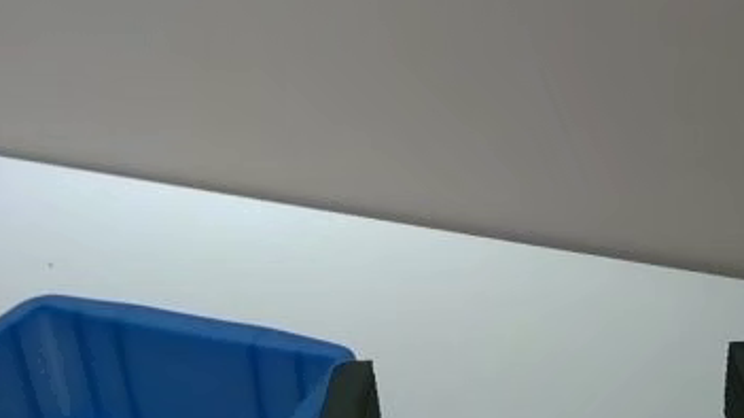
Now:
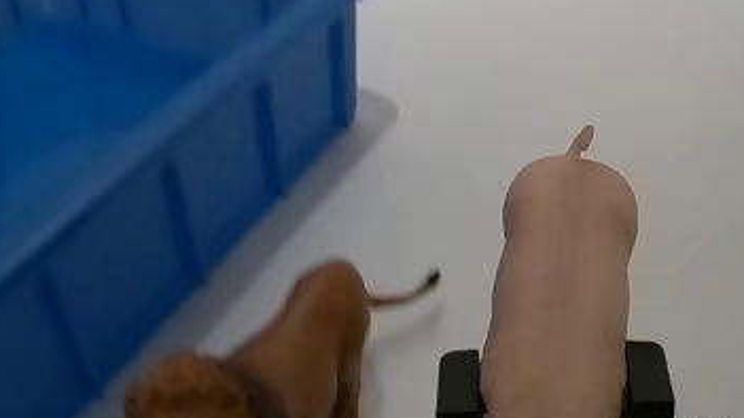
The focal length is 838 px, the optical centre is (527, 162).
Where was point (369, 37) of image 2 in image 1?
hidden
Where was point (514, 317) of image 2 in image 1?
out of view
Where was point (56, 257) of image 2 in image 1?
out of view
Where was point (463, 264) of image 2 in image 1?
out of view
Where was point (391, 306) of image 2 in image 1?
out of view
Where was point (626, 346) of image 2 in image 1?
out of view
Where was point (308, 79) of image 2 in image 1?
out of view
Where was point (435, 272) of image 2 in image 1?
out of view
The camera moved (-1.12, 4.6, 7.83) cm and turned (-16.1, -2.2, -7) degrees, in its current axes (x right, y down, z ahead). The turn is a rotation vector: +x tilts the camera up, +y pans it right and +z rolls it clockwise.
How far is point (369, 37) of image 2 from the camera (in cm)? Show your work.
Match in image 1: hidden, so can't triangulate
Estimated depth ≈ 40.0 cm
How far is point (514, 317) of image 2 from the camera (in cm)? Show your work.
Match in image 1: out of view, so can't triangulate
Estimated depth ≈ 16.3 cm
